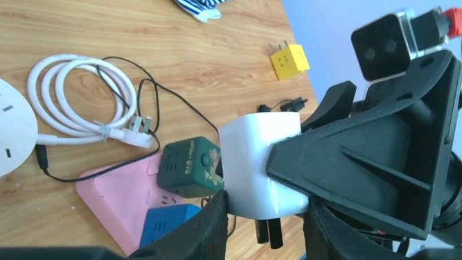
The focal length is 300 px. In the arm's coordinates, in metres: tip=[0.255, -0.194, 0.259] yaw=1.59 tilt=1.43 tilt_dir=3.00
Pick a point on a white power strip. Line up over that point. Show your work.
White power strip: pixel (4, 126)
Spot straight below the gripper: (268, 194)
Offset right in the image ≈ -0.096 m
Offset up in the image ≈ 0.083 m
Image right, in the arm's axes = (cos(yaw), sin(yaw)) = (cos(1.59), sin(1.59)) = (-0.019, 1.000)
Image up, in the arm's axes = (-sin(yaw), cos(yaw)) = (-1.000, -0.019)
Move = offset right × image right + offset up × image up = -0.096 × (-0.019, 1.000) + 0.083 × (-1.000, -0.019) = (-0.081, -0.098) m
New position = tip + move = (0.255, -0.194) + (-0.081, -0.098) = (0.174, -0.292) m
Distance to move = √((-0.081)² + (-0.098)²) = 0.127 m
Lined up already (within 0.02 m)? 0.127 ≥ 0.02, so no
